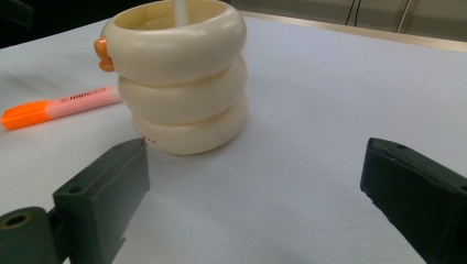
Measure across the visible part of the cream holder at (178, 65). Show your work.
Physical size ≈ 8.9 cm
Edge pixels: (119, 78), (246, 76)
Size in pixels = √((246 − 119)² + (78 − 76)²) = 127 px
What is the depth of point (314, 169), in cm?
17.8
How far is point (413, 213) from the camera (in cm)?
7.1
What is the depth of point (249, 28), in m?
0.418
